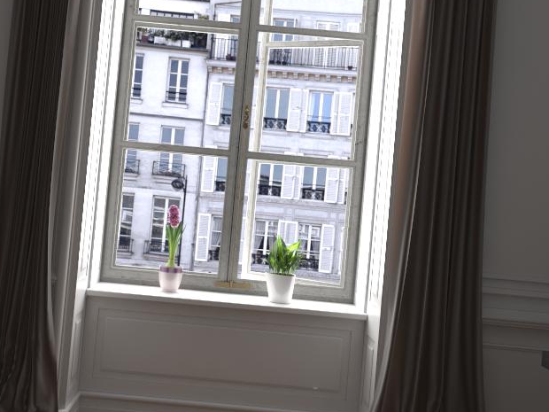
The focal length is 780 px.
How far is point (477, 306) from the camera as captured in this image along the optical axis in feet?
12.3

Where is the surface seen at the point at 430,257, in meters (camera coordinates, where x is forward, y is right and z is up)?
(3.77, 0.73, -0.24)

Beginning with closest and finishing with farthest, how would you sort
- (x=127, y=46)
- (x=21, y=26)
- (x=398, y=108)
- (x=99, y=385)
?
(x=21, y=26) < (x=398, y=108) < (x=99, y=385) < (x=127, y=46)

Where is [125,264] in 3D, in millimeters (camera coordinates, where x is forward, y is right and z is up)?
(7223, -1387, -543)

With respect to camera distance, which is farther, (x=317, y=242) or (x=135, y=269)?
(x=317, y=242)

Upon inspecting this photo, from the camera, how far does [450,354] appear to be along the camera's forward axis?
3706 mm

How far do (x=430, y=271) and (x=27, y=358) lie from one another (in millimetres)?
1930

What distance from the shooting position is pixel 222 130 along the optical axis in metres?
7.33

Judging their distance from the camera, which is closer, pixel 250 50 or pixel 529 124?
pixel 529 124

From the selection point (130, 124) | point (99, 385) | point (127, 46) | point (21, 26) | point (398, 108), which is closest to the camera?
point (21, 26)

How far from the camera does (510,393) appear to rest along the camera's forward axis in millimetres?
3907

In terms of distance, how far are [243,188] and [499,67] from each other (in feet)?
4.96

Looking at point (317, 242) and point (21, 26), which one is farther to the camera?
point (317, 242)

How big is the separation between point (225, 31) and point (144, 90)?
2782mm

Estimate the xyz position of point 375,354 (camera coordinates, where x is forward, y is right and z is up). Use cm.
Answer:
(389, 49, -72)

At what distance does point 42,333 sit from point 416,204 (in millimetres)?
1865

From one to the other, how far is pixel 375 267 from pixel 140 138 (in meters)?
3.75

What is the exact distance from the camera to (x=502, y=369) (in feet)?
12.8

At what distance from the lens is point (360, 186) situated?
453cm

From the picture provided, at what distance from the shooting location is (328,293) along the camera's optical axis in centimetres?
451

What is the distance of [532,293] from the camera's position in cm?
390

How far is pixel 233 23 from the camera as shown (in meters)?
4.45

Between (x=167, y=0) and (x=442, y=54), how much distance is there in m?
4.13
